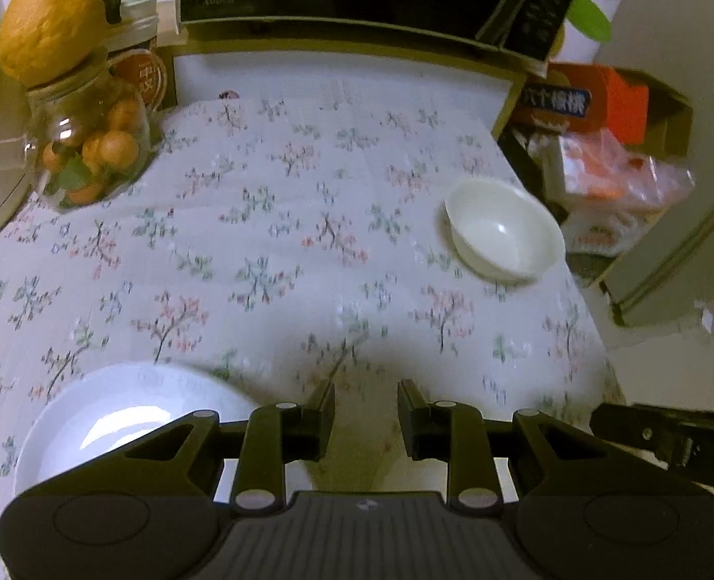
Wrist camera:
How distant is the white plate at 114,412 from the small white bowl at 503,230? Answer in a sentence.
=> As the crow flies, the small white bowl at 503,230 to the white plate at 114,412 is 35.1 cm.
What distance is the small white bowl at 503,230 from the camera at? Answer in a sentence.
=> Relative to the camera, the small white bowl at 503,230 sits at a depth of 34.4 cm.
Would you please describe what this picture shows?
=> A black robotic gripper reaches over a table covered with a floral-patterned cloth, with white dishes, a clear jar of small orange fruits, and some boxes and packages off to the right.
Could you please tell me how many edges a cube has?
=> Twelve edges
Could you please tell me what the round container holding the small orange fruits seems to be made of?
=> It seems to be made of clear glass or a similar transparent material.
